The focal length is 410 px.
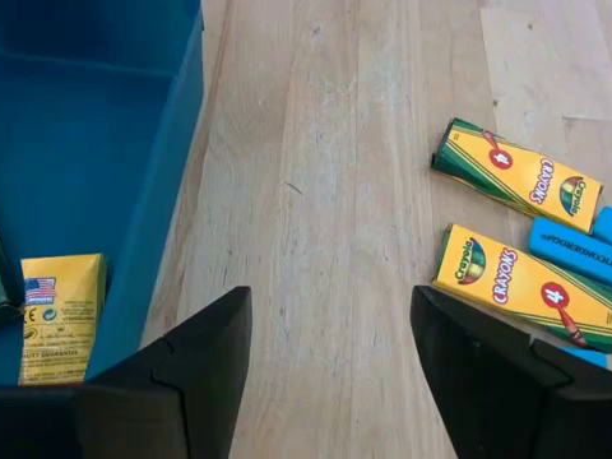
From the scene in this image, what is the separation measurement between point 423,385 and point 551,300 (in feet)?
0.272

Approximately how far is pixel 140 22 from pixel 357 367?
231mm

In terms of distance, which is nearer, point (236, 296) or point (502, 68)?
point (236, 296)

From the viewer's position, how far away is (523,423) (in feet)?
0.210

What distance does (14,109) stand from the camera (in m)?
0.253

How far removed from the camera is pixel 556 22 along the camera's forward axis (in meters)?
0.322

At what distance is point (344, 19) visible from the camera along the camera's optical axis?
1.002 ft

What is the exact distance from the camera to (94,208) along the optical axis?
9.16 inches

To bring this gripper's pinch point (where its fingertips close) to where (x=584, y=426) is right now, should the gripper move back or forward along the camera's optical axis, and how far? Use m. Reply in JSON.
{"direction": "back", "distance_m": 0.057}

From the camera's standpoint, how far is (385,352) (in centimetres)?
21.6

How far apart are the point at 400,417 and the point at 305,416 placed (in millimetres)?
48

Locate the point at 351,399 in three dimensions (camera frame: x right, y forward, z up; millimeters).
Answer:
(22, 206, -85)

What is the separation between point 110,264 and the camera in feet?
0.723

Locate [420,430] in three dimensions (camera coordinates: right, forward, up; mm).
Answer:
(56, 204, -99)

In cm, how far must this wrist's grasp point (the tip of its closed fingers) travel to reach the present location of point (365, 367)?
11.8

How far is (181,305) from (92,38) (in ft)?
0.586

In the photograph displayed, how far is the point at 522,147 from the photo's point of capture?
0.274 metres

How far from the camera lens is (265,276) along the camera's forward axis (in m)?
0.227

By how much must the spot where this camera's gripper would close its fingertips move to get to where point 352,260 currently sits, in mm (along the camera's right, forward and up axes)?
(19, 125, 1)

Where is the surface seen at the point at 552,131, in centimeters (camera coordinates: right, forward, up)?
(16.5, 28.1, 6.5)

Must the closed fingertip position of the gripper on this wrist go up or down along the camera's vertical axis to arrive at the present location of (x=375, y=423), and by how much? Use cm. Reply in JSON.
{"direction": "down", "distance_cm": 7.6}

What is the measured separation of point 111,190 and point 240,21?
0.512 feet

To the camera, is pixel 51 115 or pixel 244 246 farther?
pixel 51 115

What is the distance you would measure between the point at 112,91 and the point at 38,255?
116 millimetres

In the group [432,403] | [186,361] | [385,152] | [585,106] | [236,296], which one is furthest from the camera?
[585,106]

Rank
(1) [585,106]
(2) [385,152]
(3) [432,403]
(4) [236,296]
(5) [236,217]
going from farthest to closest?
1. (1) [585,106]
2. (2) [385,152]
3. (5) [236,217]
4. (3) [432,403]
5. (4) [236,296]
